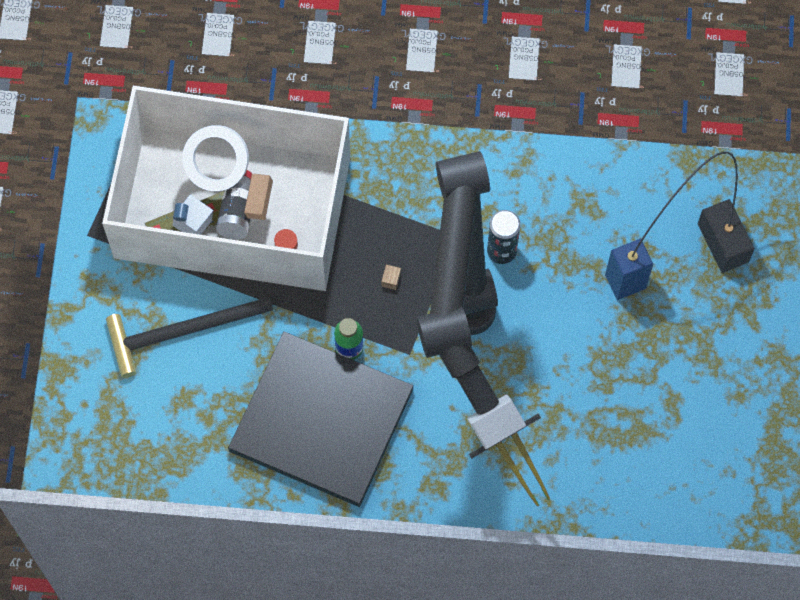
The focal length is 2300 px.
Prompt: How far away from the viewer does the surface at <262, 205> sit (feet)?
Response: 13.0

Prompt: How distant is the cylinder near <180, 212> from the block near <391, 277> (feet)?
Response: 1.3

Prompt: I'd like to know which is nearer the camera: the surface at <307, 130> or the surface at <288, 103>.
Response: surface at <307, 130>

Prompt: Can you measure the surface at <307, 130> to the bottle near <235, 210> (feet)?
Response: 0.7

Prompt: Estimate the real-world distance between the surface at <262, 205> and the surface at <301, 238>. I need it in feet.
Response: 0.5

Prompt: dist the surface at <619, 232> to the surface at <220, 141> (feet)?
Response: 2.4

